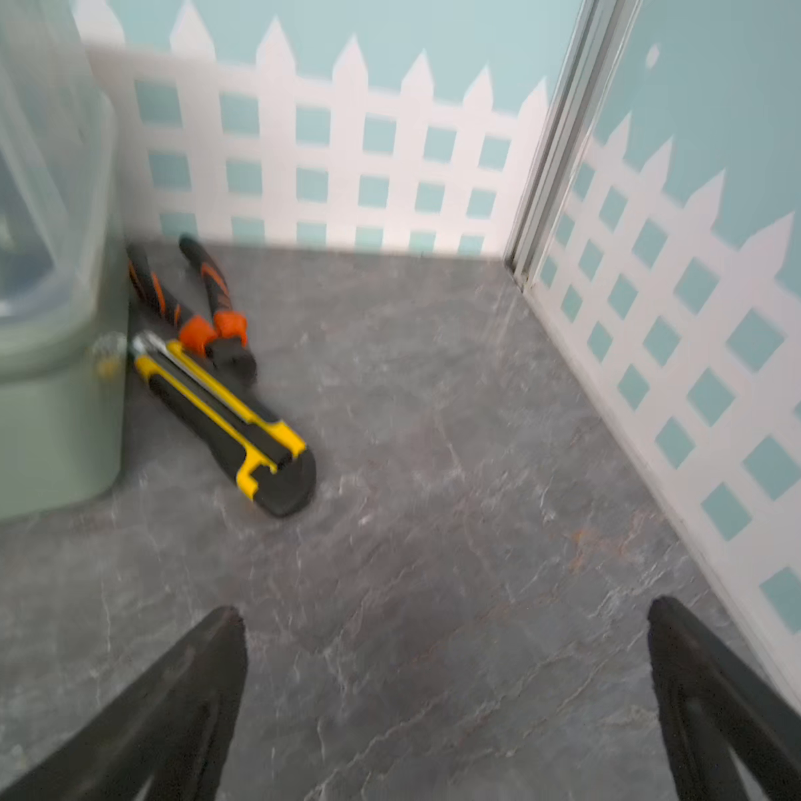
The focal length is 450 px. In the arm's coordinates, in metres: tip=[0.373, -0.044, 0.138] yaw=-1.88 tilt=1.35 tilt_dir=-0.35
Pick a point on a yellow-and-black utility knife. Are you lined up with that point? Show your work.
Yellow-and-black utility knife: at (229, 416)
Going straight down, the gripper lands at: (385, 788)
Gap right in the image ≈ -0.107 m
Gap up in the image ≈ 0.144 m
Image right, in the arm's axes = (cos(yaw), sin(yaw)) = (cos(-1.88), sin(-1.88)) = (-0.304, -0.953)
Image up, in the arm's axes = (-sin(yaw), cos(yaw)) = (0.953, -0.304)
Move = gap right × image right + gap up × image up = -0.107 × (-0.304, -0.953) + 0.144 × (0.953, -0.304) = (0.170, 0.058) m
Target = tip + move = (0.373, -0.044) + (0.170, 0.058) = (0.543, 0.014) m
Length of the move = √(0.170² + 0.058²) = 0.180 m
Lined up (within 0.02 m)? 0.180 ≥ 0.02, so no
